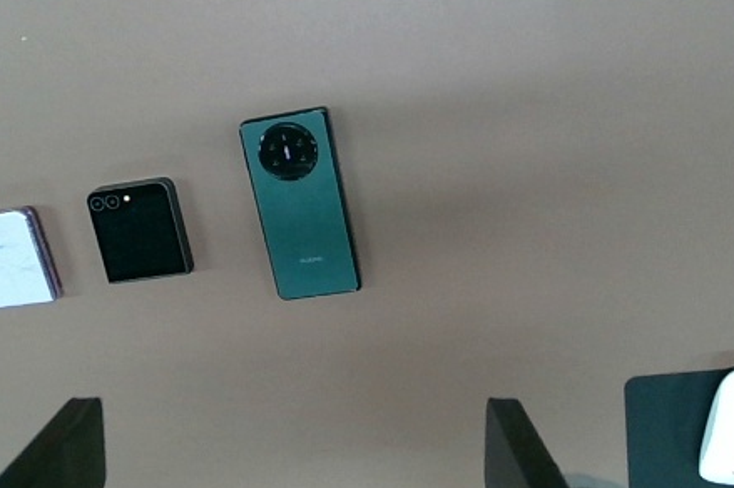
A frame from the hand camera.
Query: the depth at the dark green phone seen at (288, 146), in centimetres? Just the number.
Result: 50.8
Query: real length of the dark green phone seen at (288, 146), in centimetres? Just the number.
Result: 15.7
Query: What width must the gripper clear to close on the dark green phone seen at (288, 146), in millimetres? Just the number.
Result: 70
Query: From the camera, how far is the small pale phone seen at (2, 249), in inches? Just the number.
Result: 21.5
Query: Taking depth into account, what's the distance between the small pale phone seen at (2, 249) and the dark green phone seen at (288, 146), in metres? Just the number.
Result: 0.263
